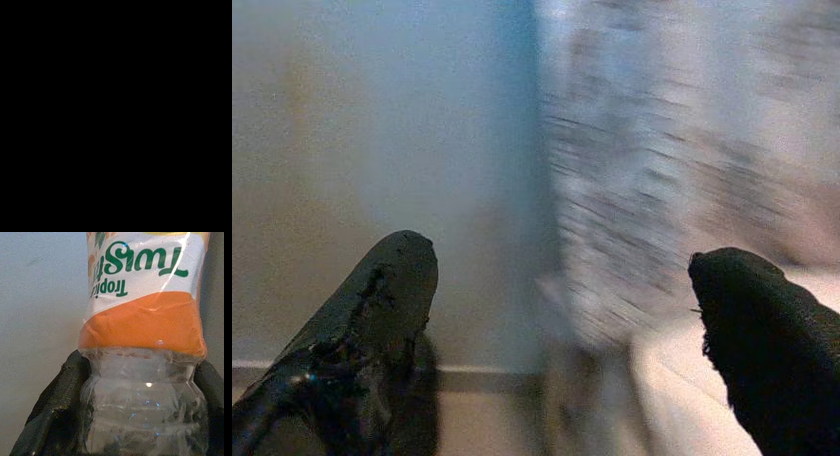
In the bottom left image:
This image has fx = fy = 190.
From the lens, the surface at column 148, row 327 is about 5.9 cm away.
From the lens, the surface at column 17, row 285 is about 34.3 cm away.
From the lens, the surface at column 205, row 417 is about 6.3 cm away.
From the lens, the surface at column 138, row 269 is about 6.3 cm away.
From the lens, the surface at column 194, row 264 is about 6.2 cm away.
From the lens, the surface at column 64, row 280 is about 36.2 cm away.
